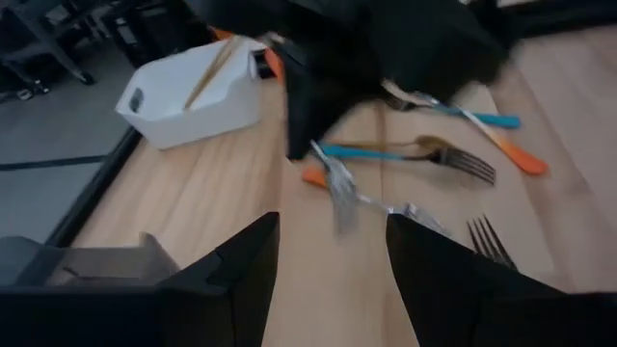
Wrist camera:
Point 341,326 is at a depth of 25.6 cm.
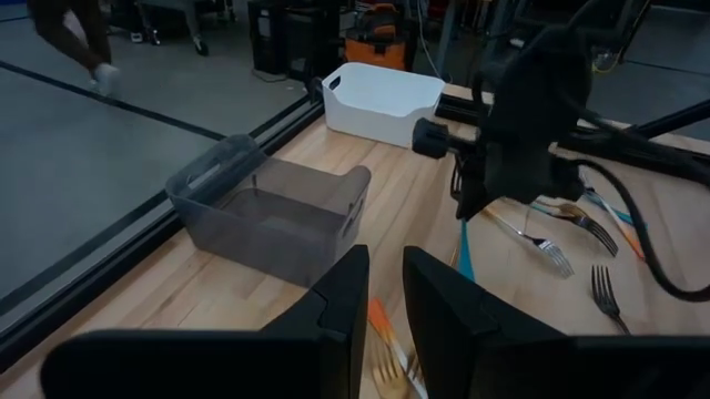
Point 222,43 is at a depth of 347.1 cm.
